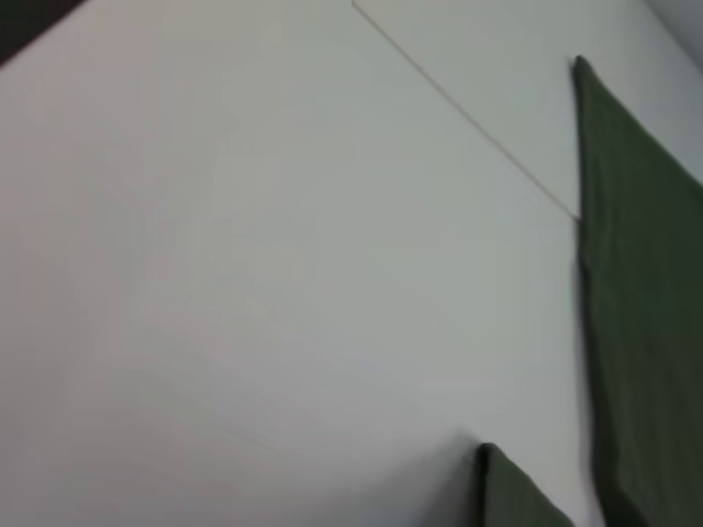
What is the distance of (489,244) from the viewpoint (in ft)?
1.138

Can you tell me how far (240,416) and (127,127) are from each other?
0.340 ft

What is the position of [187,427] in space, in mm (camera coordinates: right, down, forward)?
(-44, 45, 190)

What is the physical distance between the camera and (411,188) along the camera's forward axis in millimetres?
323

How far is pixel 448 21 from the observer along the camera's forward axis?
440mm

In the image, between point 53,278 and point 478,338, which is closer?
point 53,278

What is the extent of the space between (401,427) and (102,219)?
0.416 feet

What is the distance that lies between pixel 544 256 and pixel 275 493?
9.30 inches

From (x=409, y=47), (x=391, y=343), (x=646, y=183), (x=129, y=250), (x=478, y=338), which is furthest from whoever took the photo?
(x=646, y=183)

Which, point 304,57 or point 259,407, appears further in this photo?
point 304,57

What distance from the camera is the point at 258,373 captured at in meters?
0.214

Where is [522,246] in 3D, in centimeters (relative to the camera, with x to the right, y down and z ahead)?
(9.8, -1.2, 36.8)

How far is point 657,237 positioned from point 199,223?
1.276 feet

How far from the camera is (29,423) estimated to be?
164mm

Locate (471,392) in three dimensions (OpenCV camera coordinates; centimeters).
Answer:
(5.4, 5.3, 28.2)

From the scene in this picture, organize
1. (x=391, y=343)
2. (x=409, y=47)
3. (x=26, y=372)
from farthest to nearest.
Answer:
(x=409, y=47), (x=391, y=343), (x=26, y=372)

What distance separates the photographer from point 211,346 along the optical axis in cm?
20.8

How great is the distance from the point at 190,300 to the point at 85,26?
106mm

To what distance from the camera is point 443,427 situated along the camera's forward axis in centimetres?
26.1

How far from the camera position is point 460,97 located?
0.400 meters

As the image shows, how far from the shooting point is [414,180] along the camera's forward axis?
1.075ft

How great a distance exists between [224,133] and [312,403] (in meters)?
0.108

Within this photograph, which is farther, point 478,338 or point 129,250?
point 478,338
